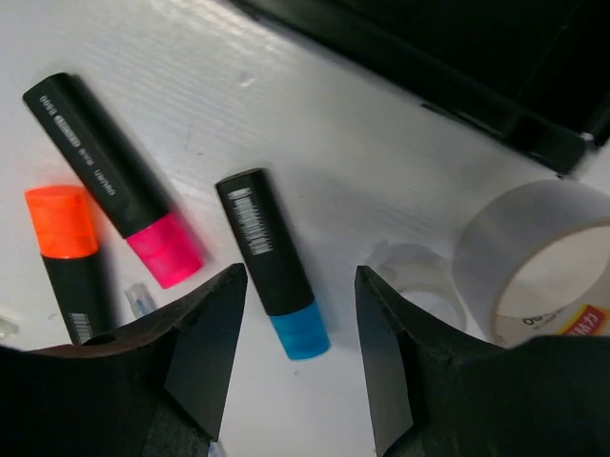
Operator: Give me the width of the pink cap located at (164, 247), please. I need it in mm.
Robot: 25 millimeters
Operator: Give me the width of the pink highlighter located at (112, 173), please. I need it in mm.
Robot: 26 millimeters
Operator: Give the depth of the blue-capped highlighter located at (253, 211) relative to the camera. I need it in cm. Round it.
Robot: 17 centimeters
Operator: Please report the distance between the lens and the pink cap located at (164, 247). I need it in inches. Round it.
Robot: 7 inches
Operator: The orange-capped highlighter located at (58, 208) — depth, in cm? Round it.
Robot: 17 centimeters
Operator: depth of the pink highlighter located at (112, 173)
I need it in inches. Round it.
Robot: 6 inches
